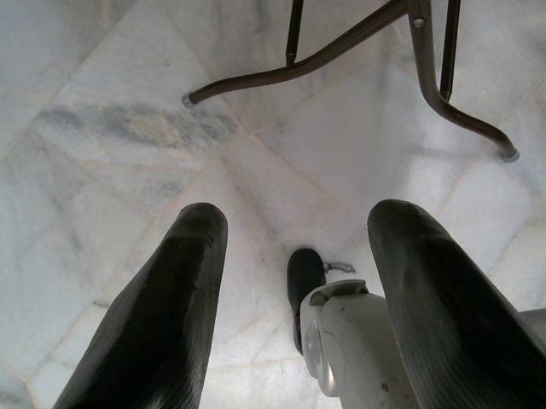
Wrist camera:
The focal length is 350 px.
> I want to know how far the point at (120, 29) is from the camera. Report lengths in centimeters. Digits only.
67.1
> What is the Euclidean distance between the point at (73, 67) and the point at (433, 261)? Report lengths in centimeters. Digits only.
78.4
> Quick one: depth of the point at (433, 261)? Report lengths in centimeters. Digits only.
6.9
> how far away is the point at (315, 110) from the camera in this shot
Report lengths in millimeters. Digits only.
657
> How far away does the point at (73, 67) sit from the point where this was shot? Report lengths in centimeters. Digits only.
66.8
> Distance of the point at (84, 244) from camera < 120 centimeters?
Yep
